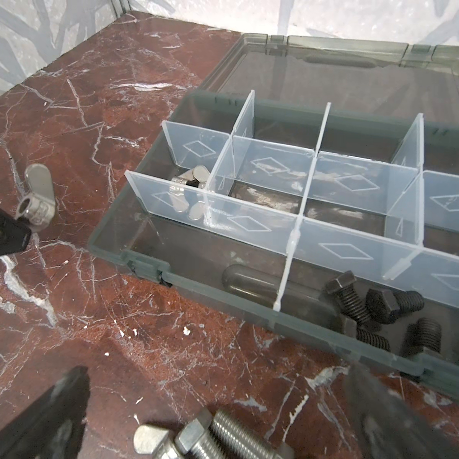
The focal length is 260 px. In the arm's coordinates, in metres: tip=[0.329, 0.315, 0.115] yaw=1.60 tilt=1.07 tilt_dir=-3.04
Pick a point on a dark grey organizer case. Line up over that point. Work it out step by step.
Dark grey organizer case: at (111, 242)
Going straight down, the gripper lands at: (230, 397)
Gap right in the image ≈ -0.095 m
Gap up in the image ≈ 0.107 m
Image right, in the arm's axes = (cos(yaw), sin(yaw)) = (cos(1.60), sin(1.60)) = (-0.029, 1.000)
Image up, in the arm's axes = (-sin(yaw), cos(yaw)) = (-1.000, -0.029)
Move = gap right * image right + gap up * image up = -0.095 * (-0.029, 1.000) + 0.107 * (-1.000, -0.029) = (-0.104, -0.098) m
Goal = tip + move = (0.329, 0.315) + (-0.104, -0.098) = (0.225, 0.217) m
Distance to move = sqrt((-0.104)^2 + (-0.098)^2) = 0.143 m
Already lined up (within 0.02 m)? 0.143 >= 0.02, so no
